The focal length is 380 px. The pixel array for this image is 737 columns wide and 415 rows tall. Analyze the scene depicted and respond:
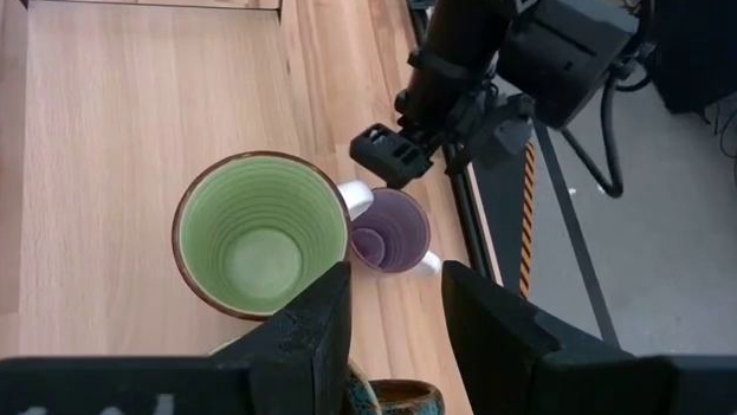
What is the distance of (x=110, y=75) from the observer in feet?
1.00

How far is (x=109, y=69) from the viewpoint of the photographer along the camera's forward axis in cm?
30.5

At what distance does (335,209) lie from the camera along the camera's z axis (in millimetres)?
213

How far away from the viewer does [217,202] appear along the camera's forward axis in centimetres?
21.3

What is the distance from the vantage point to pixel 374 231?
428mm

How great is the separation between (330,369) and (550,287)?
1644 mm

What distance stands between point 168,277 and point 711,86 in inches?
97.80

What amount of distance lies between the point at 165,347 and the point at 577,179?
1846 millimetres

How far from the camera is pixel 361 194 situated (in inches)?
10.56

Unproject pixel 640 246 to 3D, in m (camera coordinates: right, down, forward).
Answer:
(1.211, 0.174, 1.720)

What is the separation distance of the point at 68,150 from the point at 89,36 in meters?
0.10

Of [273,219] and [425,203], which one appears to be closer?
[273,219]

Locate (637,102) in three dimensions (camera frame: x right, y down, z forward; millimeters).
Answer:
(1401, -549, 2020)

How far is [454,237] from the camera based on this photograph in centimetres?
51.2

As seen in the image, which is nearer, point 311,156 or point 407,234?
point 407,234

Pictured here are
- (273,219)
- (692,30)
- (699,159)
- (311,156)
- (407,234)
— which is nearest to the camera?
(273,219)

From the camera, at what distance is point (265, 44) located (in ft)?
1.16

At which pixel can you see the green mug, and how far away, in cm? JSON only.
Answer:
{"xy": [263, 235], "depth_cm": 26.8}
